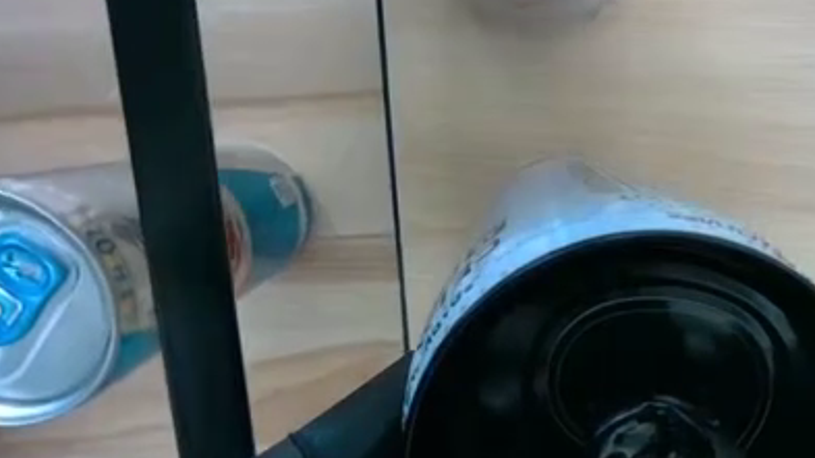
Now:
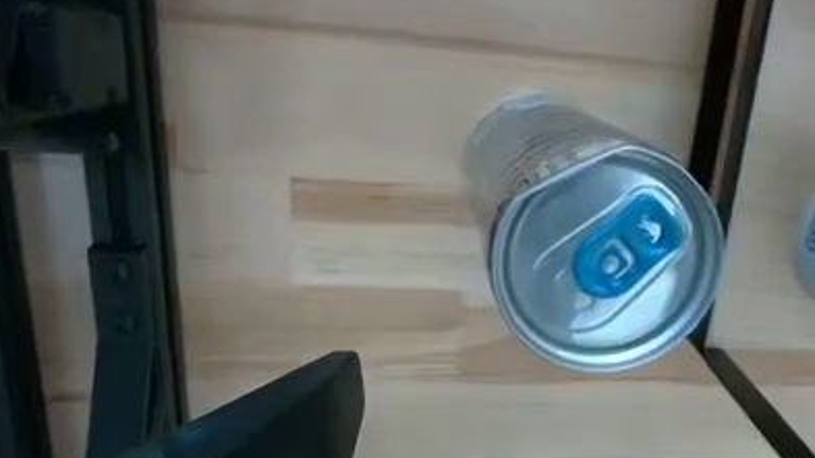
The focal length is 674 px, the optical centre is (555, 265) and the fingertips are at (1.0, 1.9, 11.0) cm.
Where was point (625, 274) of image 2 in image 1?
[17, 318]
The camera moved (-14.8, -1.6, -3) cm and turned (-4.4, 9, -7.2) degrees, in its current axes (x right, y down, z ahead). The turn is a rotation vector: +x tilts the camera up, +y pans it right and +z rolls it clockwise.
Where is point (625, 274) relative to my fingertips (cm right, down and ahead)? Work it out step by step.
In image 1: (17, 318)
Lens distortion: small
Without the rotation = (17, 318) rotated by (4.4, -9, 7.2) degrees = (-183, 184)
Disparity in x = -183 − 625 = -808 px
Pixels from centre = -183 − 555 = -738 px
Depth = (focal length × move right − pixels from centre × move ahead) ÷ disparity = (674 × (-14.8) − (-738) × (-3)) ÷ (-808) = (-9975.2 − 2214) ÷ (-808) = -12189.2 ÷ (-808) = 15.1 cm
Right of the camera = (x − centre x) × depth ÷ focal length = (625 − 555) × 15.1 ÷ 674 = 1.6 cm
Down from the camera = (y − centre y) × depth ÷ focal length = (274 − 265) × 15.1 ÷ 674 = 0.2 cm
Offset = (right, down, depth) − fingertips = (1.6, 0.2, 15.1) − (1.0, 1.9, 11.0) = (0.6, -1.7, 4.1) cm
Would the fingertips close on that exact spot? no
